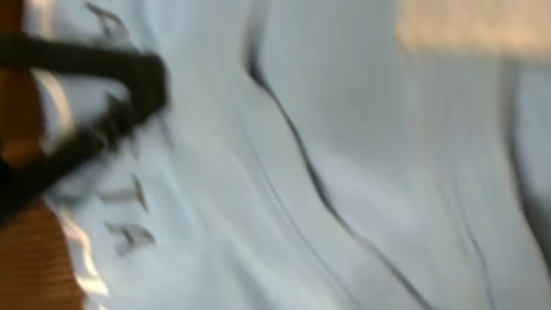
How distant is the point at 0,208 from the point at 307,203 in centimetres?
8.9

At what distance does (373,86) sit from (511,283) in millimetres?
71

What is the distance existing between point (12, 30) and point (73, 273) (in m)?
0.109

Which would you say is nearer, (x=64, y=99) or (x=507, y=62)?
(x=507, y=62)

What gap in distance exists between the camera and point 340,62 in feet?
0.621

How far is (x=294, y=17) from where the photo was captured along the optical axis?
199mm

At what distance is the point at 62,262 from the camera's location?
287mm

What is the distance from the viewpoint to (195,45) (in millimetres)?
221

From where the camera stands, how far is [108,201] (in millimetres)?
240

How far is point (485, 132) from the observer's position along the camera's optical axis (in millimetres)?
162

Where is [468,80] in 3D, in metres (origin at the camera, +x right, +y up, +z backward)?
(0.054, 0.021, -0.165)

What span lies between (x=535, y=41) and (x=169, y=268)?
0.506 feet

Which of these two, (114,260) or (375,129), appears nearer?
(375,129)

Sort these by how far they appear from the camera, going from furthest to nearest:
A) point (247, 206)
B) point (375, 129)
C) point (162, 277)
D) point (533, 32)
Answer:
point (162, 277) → point (247, 206) → point (375, 129) → point (533, 32)

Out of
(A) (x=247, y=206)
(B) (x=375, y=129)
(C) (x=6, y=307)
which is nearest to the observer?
(B) (x=375, y=129)

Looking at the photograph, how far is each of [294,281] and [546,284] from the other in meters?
0.085

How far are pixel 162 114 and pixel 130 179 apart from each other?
0.092ft

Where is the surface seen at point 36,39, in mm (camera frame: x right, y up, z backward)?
(-68, 33, -194)

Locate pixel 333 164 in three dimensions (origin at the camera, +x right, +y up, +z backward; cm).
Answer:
(1.9, -0.3, -19.2)

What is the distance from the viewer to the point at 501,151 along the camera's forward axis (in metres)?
0.160

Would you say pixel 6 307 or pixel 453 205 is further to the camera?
pixel 6 307

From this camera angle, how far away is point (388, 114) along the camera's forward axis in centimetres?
18.0

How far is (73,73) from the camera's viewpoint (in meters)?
0.202
